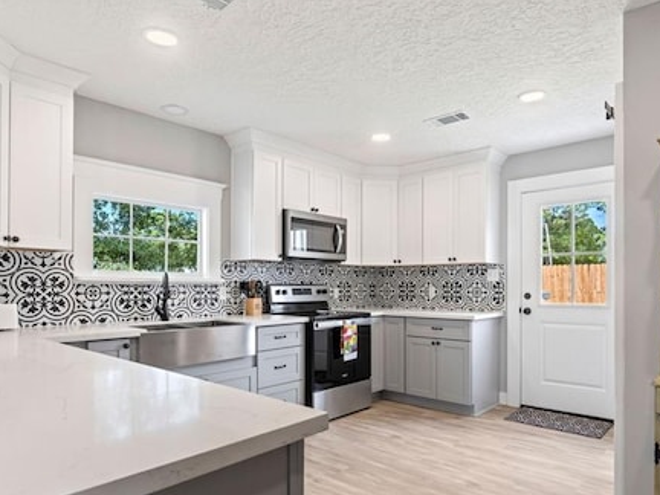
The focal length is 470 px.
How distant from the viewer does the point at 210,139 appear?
4.01 metres

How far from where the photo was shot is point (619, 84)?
7.31 feet

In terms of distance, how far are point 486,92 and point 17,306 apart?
125 inches

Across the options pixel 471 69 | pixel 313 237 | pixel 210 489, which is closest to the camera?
pixel 210 489

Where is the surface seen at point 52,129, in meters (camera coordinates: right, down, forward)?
(-1.60, -0.68, 2.86)

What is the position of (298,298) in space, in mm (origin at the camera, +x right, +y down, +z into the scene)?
(-281, 482, 4404)

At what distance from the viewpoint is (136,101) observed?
335cm

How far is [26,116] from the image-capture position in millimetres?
2751

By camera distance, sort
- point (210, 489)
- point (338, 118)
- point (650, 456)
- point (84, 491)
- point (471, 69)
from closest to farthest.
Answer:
point (84, 491) < point (210, 489) < point (650, 456) < point (471, 69) < point (338, 118)

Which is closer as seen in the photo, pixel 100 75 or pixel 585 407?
pixel 100 75

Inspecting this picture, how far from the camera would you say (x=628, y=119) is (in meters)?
2.12

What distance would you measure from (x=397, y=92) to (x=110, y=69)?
172 centimetres

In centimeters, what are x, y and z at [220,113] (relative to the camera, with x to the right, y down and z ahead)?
(-79, -98, 355)

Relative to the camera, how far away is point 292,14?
7.23 ft

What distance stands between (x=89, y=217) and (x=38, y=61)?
3.29ft

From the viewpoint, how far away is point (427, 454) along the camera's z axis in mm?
3092

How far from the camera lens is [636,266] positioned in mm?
2066

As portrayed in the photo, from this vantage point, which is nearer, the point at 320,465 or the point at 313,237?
the point at 320,465

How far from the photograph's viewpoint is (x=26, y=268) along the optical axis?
300 centimetres

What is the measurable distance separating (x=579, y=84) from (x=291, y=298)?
2834mm

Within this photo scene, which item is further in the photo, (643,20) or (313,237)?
(313,237)

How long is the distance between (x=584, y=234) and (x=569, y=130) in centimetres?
92

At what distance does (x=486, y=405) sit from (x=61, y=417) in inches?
154
